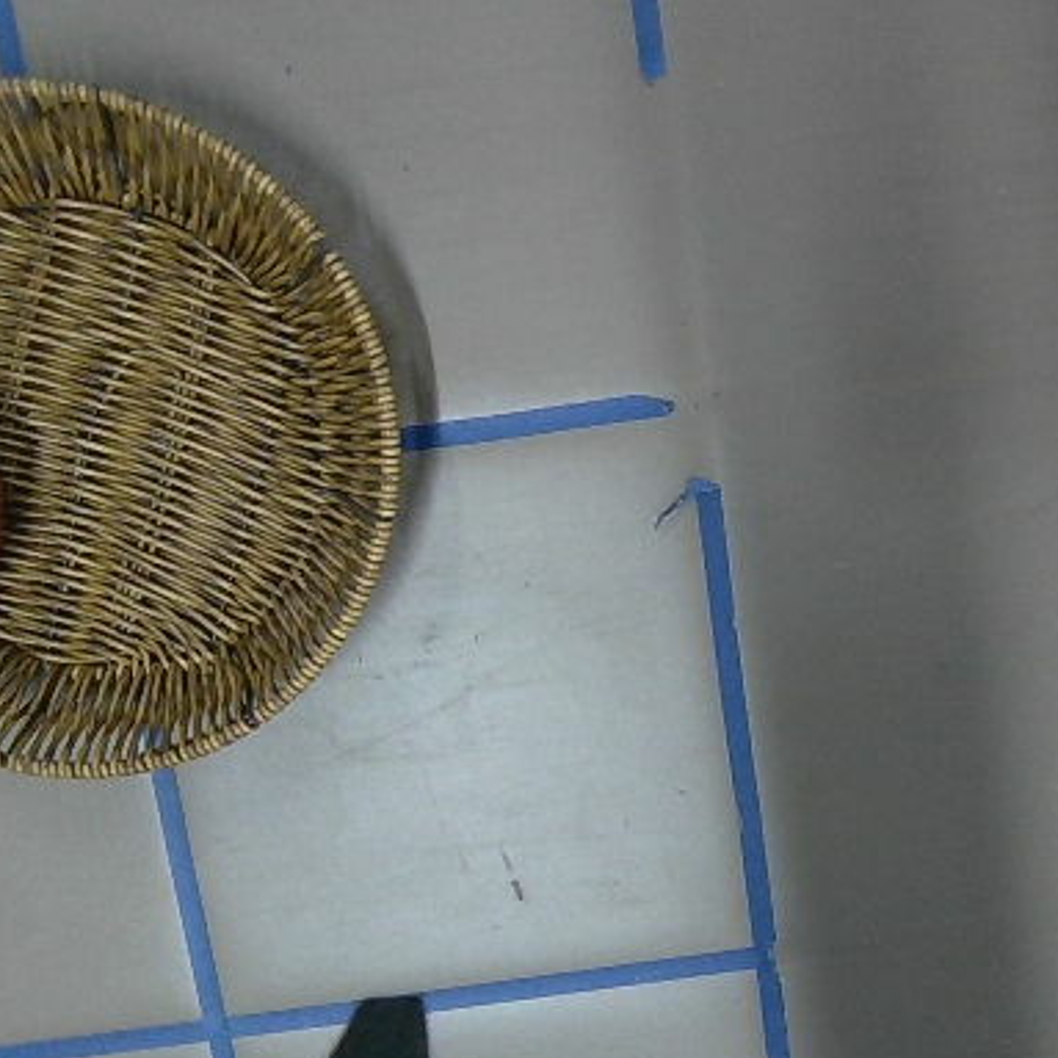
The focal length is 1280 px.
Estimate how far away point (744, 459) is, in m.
0.51
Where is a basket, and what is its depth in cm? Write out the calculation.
Pixel: (45, 266)
Edges: (98, 89), (98, 774)
Size in pixels = 774 - 89 = 685 px
Physical size: about 24.8 cm
Distance = focal length * physical size / size in pixels = 1280 * 24.8 / 685 = 46.3 cm
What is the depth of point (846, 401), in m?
0.51
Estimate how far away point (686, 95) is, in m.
0.48
